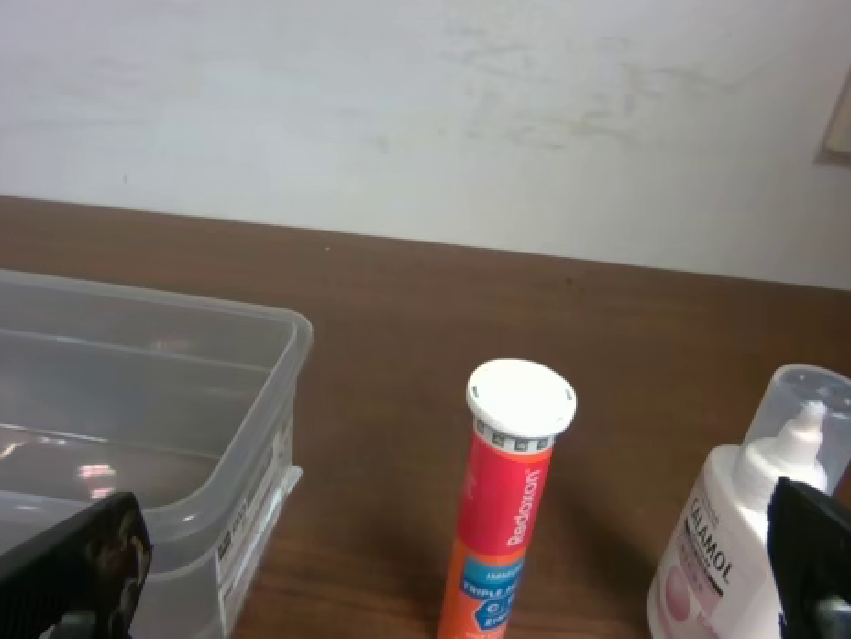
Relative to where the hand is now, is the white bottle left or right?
right
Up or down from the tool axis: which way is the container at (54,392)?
down
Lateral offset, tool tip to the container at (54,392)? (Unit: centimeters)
left 20.7 centimetres
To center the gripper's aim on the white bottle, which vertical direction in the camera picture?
down
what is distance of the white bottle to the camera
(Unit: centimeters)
21.8 centimetres
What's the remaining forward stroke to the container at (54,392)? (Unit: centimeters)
19.9 centimetres
